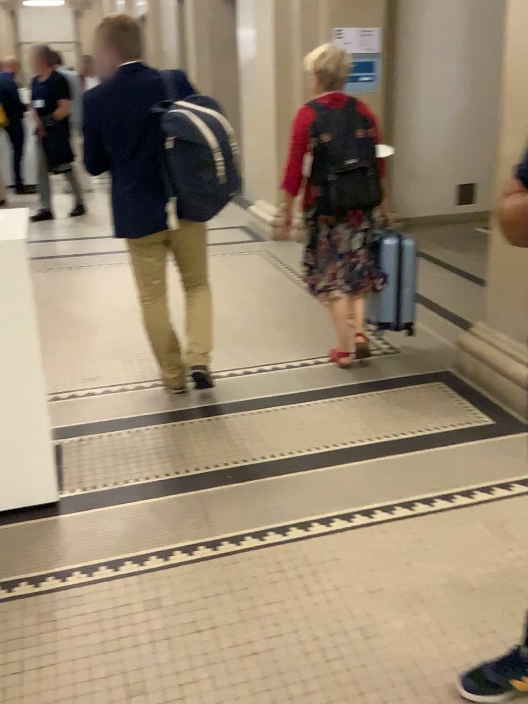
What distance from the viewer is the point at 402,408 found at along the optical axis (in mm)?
3429

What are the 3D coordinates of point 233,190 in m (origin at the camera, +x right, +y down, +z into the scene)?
(-0.13, -0.70, 3.19)

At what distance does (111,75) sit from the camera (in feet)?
10.3

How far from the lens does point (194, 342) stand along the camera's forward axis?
3553 millimetres

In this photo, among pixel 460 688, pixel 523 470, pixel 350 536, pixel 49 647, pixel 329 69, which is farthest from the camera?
pixel 329 69

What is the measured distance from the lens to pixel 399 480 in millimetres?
2831

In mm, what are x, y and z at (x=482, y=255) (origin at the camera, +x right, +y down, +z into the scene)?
(1320, -581, 4417)

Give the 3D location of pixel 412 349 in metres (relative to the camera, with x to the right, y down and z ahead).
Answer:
(0.83, -0.01, 4.08)

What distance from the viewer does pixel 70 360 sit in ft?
13.3

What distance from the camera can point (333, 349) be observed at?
400 cm

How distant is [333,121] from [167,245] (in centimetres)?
97

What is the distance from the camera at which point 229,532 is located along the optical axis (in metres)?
2.56

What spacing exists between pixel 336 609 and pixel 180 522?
0.69m

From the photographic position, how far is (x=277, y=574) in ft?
7.69

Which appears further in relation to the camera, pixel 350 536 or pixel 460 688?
pixel 350 536

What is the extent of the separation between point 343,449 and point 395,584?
0.86 meters

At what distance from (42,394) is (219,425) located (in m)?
0.94

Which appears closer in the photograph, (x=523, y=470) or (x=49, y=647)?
(x=49, y=647)

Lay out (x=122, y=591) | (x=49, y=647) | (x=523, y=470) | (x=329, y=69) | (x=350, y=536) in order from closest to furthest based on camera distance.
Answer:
(x=49, y=647)
(x=122, y=591)
(x=350, y=536)
(x=523, y=470)
(x=329, y=69)

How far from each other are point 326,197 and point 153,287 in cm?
92

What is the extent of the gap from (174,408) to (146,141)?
1.21 metres

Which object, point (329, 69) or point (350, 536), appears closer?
point (350, 536)

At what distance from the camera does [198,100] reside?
3066 millimetres
